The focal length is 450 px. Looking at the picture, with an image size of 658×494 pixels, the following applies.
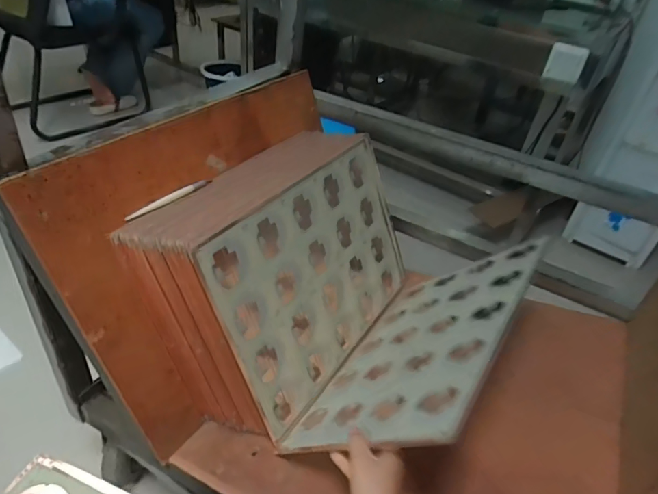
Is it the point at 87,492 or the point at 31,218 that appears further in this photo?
the point at 31,218

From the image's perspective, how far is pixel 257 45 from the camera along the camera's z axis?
1655mm

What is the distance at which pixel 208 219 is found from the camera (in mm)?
591

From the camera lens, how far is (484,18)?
1584 millimetres

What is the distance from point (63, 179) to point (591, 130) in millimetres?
1587

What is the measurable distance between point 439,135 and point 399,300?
327 millimetres

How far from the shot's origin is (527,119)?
1853 millimetres

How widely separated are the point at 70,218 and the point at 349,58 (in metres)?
1.793

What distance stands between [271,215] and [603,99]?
4.344ft

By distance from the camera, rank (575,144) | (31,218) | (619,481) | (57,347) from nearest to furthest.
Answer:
(31,218) < (619,481) < (57,347) < (575,144)

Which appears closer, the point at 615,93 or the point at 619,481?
the point at 619,481

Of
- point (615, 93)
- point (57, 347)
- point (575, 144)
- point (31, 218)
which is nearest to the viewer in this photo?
point (31, 218)

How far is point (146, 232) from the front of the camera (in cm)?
56.9

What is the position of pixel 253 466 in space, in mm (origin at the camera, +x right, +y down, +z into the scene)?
(-107, 312, 636)

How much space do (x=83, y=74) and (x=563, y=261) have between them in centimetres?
208.7

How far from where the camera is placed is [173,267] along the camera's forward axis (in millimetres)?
570

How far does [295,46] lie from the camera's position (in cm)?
85.1

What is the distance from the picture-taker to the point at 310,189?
71.1 cm

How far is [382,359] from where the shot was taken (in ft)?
2.270

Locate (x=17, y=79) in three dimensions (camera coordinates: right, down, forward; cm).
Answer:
(-122.2, -65.6, 175.5)

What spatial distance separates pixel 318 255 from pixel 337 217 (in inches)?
3.20

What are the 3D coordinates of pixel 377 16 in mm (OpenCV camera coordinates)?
(203, -960, 1861)

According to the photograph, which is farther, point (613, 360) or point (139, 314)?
point (613, 360)
